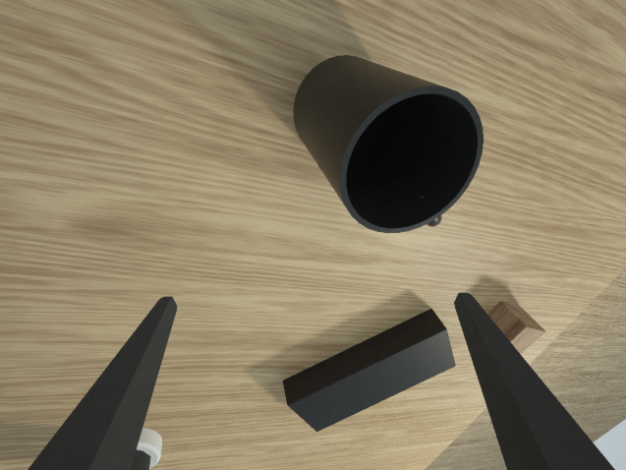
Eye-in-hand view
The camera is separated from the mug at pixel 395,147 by 23 cm.
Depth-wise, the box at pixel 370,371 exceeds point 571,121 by 9 cm.
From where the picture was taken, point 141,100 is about 20 cm away.
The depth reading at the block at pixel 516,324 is 41 cm.
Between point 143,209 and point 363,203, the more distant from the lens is point 143,209.
